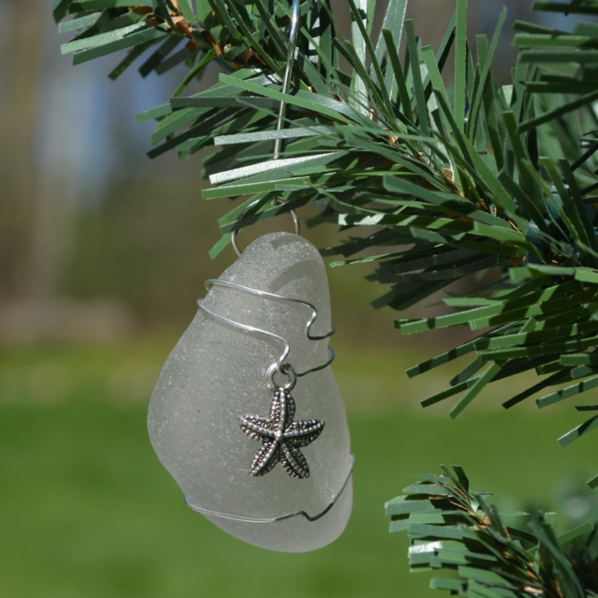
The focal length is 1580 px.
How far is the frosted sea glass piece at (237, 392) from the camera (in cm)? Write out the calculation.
Edge pixels: (255, 240), (301, 553)
Real size ≈ 5.1 cm
Size in pixels = sqrt((301 - 255)^2 + (553 - 240)^2) = 316 px
Depth = focal length * real size / size in pixels = 1580 * 5.1 / 316 = 25.5 cm
